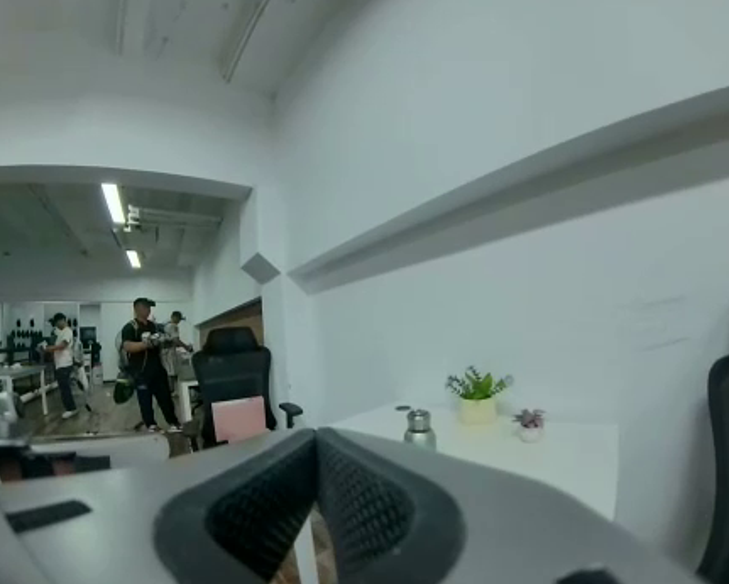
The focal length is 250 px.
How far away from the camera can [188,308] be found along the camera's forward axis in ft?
15.272

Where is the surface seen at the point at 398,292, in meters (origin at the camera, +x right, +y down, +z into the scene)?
(0.151, 0.000, 1.143)

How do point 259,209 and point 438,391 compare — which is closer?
point 438,391

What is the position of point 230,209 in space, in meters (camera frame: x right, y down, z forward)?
(-1.725, -1.128, 2.977)

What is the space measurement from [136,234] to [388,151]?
15.249ft

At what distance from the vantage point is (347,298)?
1400mm

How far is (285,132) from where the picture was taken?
1713 mm

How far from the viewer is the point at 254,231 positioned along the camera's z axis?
5.276 feet

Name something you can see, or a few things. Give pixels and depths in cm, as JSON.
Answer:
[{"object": "potted plant", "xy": [476, 388], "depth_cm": 78.6}, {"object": "cup", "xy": [420, 429], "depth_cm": 51.9}]

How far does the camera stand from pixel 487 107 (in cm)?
66.9

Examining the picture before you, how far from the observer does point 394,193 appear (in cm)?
95.2

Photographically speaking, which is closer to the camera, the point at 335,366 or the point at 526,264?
the point at 526,264

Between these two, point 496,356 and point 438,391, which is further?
point 438,391

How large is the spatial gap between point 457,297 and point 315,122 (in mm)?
1303

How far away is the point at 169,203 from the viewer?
2918 millimetres

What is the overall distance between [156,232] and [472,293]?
4826 millimetres

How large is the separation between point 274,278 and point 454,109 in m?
1.412

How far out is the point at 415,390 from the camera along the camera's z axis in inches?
41.53
